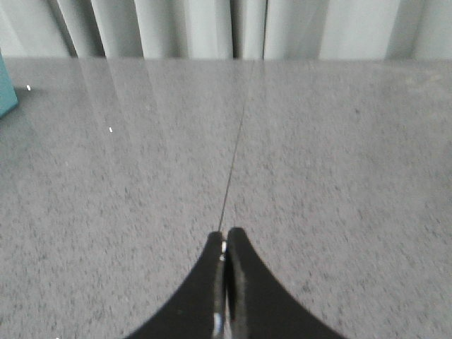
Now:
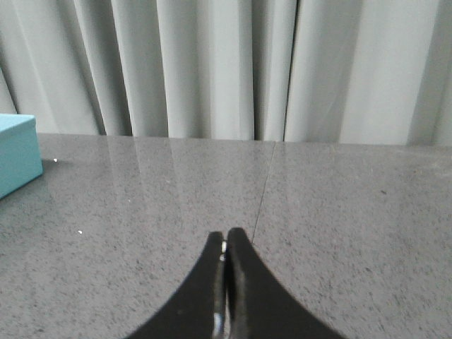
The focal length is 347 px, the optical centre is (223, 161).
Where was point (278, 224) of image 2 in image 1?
[257, 149]
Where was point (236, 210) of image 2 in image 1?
[217, 136]
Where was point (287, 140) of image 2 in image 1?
[266, 58]
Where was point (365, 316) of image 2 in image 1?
[331, 228]
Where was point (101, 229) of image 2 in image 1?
[86, 160]
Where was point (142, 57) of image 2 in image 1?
out of view
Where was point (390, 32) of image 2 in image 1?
out of view
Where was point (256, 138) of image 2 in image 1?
[234, 56]
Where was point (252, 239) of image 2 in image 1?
[232, 164]
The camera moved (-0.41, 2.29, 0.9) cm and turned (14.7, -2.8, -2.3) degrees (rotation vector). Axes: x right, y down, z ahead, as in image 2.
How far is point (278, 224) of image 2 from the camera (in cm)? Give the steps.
In image 1: (257, 149)
Lens distortion: small
Without the rotation = (257, 149) rotated by (-14.7, 2.8, 2.3) degrees = (274, 241)
Parallax in y = 241 - 224 = 17 px
Pixels from centre = 241 - 161 = 80 px
Depth = (focal length * move down - pixels from centre * move ahead) / parallax = (347 * 2.29 - 80 * 0.9) / 17 = (794.63 - 72) / 17 = 722.63 / 17 = 42.5 cm
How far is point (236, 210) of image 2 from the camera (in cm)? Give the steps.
In image 1: (217, 136)
Lens distortion: small
Without the rotation = (217, 136) rotated by (-14.7, 2.8, 2.3) degrees = (233, 226)
Parallax in y = 226 - 210 = 16 px
Pixels from centre = 226 - 161 = 65 px
Depth = (focal length * move down - pixels from centre * move ahead) / parallax = (347 * 2.29 - 65 * 0.9) / 16 = (794.63 - 58.5) / 16 = 736.13 / 16 = 46.0 cm
